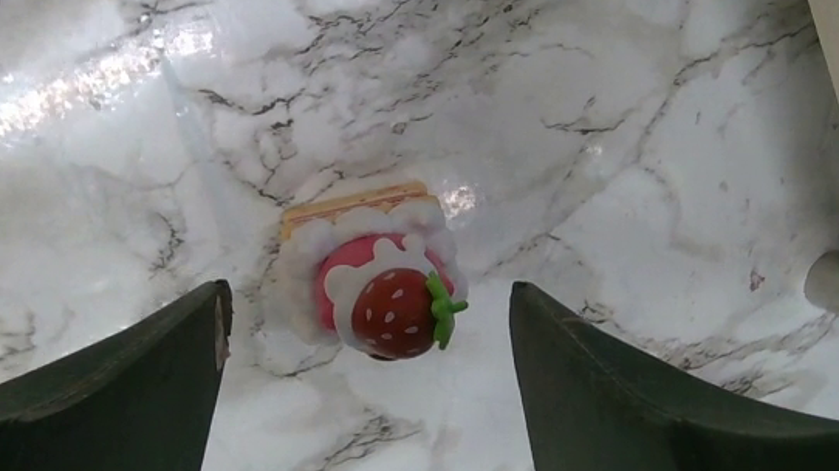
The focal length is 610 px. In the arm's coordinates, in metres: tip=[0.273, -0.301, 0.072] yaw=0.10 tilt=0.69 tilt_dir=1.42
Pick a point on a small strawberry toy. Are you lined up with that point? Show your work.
Small strawberry toy: pixel (370, 278)
Going straight down, the gripper lands at: (368, 299)
Error right in the picture ≈ 0.001 m
Error up in the picture ≈ 0.004 m
Picture right, in the arm's axes = (cos(yaw), sin(yaw)) = (cos(0.10), sin(0.10)) = (0.995, 0.100)
Picture up, in the arm's axes = (-sin(yaw), cos(yaw)) = (-0.100, 0.995)
Move = error right × picture right + error up × picture up = 0.001 × (0.995, 0.100) + 0.004 × (-0.100, 0.995) = (0.001, 0.004) m
New position = tip + move = (0.273, -0.301) + (0.001, 0.004) = (0.274, -0.297) m
Distance to move = √(0.001² + 0.004²) = 0.004 m
Lined up (within 0.02 m)? 0.004 < 0.02, so yes
